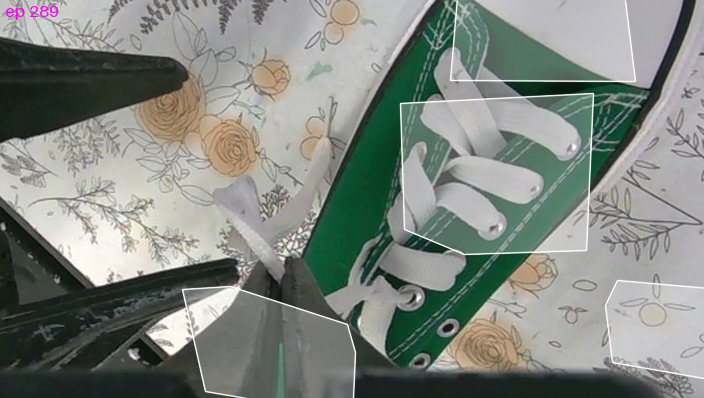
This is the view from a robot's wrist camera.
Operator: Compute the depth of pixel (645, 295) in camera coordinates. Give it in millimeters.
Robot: 234 mm.
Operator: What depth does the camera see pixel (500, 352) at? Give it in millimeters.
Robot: 252 mm.
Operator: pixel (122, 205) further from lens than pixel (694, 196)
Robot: Yes.
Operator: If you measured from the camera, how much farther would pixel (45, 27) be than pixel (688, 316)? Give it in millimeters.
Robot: 64 mm.
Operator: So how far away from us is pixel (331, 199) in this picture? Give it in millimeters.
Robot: 235 mm.
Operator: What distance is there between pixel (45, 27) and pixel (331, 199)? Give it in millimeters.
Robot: 194 mm.
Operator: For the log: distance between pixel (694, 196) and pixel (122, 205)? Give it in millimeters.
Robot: 259 mm.
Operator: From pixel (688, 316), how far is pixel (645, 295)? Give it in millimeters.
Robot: 16 mm.
